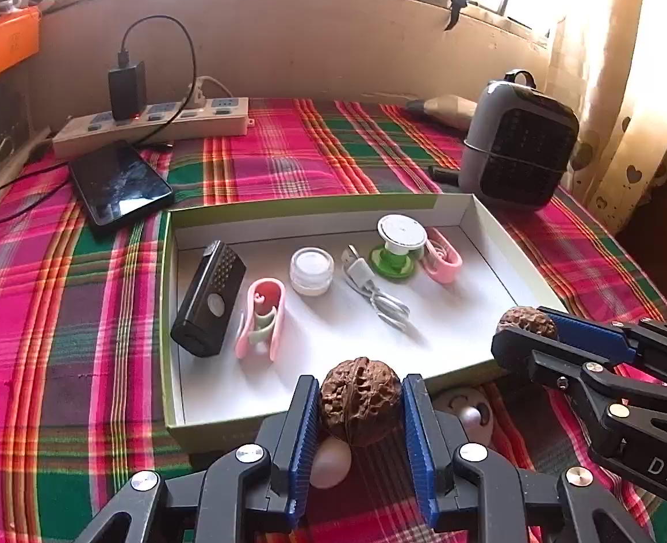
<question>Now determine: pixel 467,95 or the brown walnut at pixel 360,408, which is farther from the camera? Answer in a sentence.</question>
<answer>Depth comparison of pixel 467,95 and the brown walnut at pixel 360,408: the farther is pixel 467,95.</answer>
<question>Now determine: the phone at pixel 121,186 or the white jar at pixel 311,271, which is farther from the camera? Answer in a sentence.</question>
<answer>Depth comparison of the phone at pixel 121,186 and the white jar at pixel 311,271: the farther is the phone.</answer>
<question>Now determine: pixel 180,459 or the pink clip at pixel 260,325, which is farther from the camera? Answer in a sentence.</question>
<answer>Depth comparison of pixel 180,459 and the pink clip at pixel 260,325: the farther is the pink clip at pixel 260,325.</answer>
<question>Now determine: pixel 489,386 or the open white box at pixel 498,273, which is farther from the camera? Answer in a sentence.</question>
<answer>Depth comparison of pixel 489,386 and the open white box at pixel 498,273: the farther is the open white box at pixel 498,273.</answer>
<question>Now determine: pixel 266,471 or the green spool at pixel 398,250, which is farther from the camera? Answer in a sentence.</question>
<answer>Depth comparison of pixel 266,471 and the green spool at pixel 398,250: the farther is the green spool at pixel 398,250.</answer>
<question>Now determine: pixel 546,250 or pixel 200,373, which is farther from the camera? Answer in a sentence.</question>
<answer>Depth comparison of pixel 546,250 and pixel 200,373: the farther is pixel 546,250.</answer>
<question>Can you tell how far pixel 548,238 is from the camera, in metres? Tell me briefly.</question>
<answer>Pixel 548,238 appears at a camera distance of 0.329 m.</answer>
